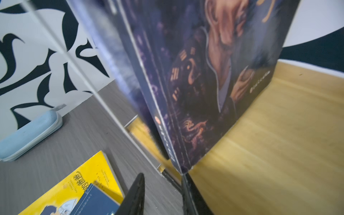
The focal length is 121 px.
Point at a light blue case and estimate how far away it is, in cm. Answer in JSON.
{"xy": [29, 134], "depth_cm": 38.2}
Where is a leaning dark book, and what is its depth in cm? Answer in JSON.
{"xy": [204, 93], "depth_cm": 8.2}
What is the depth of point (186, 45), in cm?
6.3
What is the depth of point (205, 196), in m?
0.093
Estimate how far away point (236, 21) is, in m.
0.078
